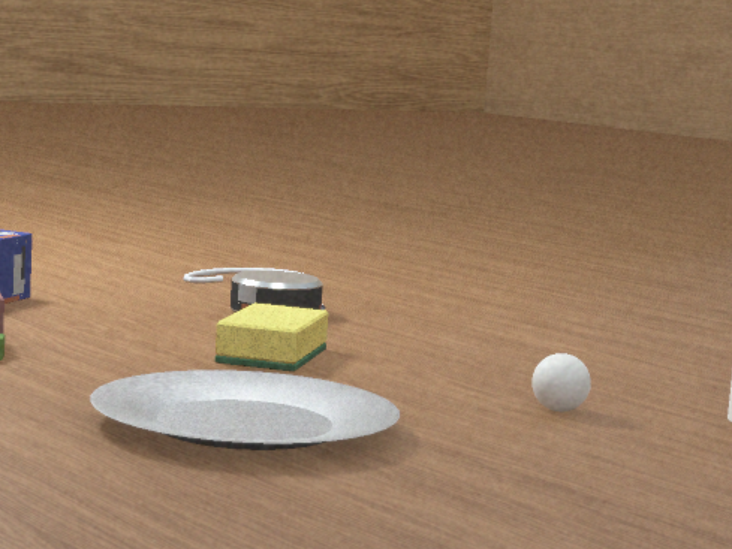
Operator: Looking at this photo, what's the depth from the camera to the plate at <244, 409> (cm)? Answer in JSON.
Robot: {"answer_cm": 113}
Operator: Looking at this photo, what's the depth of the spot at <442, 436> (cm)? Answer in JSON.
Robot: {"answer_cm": 111}
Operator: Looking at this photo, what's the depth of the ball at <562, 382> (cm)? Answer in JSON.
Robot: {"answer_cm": 118}
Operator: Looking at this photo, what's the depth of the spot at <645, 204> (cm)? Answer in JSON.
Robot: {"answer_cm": 284}
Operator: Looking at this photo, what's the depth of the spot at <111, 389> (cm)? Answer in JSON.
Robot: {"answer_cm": 111}
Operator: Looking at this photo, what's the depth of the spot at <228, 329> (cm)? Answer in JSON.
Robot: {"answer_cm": 128}
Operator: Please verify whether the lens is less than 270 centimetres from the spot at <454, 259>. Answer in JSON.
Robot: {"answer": true}
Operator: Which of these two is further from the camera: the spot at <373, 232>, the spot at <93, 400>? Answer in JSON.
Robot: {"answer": "spot at <373, 232>"}
